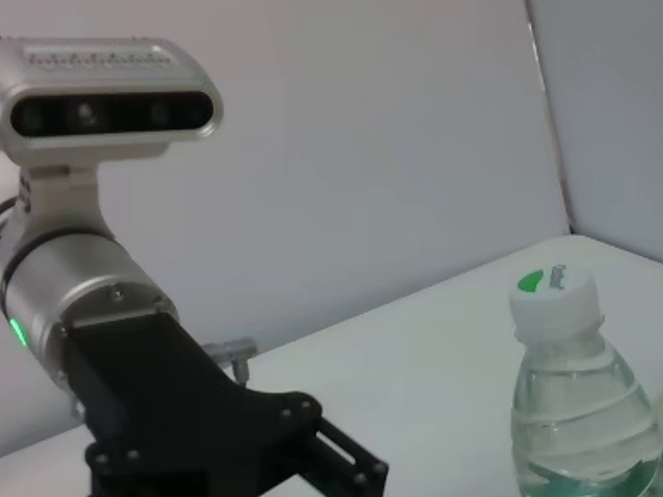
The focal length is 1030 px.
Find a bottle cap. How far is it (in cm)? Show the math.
Pixel: (552, 301)
Opposite edges: (513, 312), (597, 294)
Apparent span = √((597 − 513)² + (312 − 294)²) = 86 px
Real span ≈ 3.1 cm
Depth = focal length × real span ÷ apparent span = 1030 × 3.1 ÷ 86 = 37.1 cm
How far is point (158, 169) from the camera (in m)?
0.84
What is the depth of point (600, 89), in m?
0.84
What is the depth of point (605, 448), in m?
0.39
